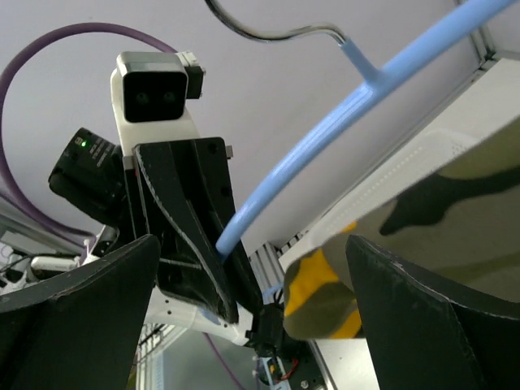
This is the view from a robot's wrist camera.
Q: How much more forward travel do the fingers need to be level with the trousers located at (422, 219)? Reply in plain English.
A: Approx. 0.033 metres.
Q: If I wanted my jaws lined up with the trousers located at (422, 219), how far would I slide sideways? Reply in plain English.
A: Just about 0.103 metres to the right.
